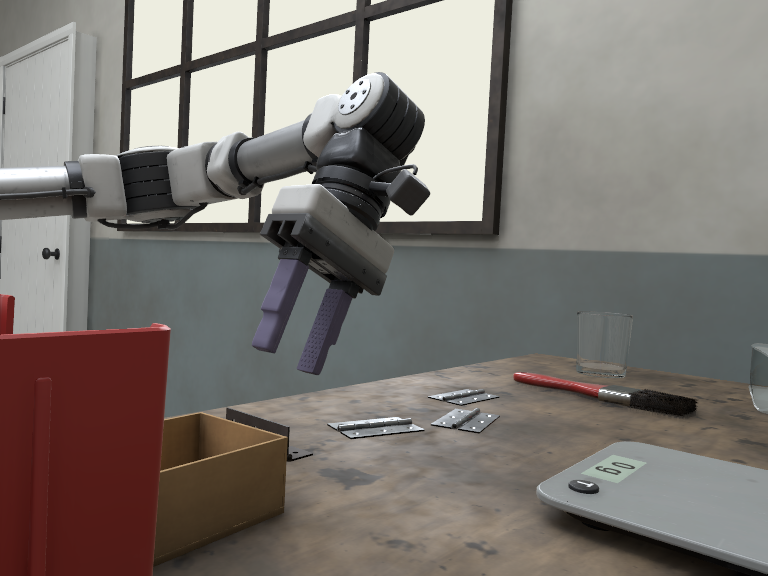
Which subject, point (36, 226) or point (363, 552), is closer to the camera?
point (363, 552)

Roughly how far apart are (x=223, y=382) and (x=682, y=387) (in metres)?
1.662

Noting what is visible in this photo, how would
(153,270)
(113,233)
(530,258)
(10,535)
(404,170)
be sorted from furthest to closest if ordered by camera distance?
(113,233)
(153,270)
(530,258)
(404,170)
(10,535)

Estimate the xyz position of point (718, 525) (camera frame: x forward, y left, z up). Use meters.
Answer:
(0.327, -0.179, -0.127)

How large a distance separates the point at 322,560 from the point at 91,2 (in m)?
3.219

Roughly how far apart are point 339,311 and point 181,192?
0.318 m

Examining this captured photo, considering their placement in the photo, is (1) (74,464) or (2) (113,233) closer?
(1) (74,464)

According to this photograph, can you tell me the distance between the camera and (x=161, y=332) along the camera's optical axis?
191 mm

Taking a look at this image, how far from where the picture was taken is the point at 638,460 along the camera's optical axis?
0.436 meters

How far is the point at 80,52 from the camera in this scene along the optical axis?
2.749m

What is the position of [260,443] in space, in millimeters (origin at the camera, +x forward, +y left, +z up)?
(341, 69, -87)

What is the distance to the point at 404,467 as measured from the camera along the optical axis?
17.68 inches

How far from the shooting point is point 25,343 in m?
0.161

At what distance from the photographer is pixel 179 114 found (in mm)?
2304

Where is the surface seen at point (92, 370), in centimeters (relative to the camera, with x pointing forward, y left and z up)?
(17.5, 8.4, -2.4)

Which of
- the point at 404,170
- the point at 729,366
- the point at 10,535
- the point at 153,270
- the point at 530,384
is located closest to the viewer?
the point at 10,535

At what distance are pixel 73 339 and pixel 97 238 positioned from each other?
2904 millimetres

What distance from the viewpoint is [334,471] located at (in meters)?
0.433

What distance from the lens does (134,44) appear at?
2.575 meters

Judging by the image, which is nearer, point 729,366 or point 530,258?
point 729,366

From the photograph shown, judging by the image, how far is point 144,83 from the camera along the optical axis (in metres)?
2.478

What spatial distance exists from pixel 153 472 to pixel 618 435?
1.593 feet

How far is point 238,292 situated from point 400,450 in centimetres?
171.0
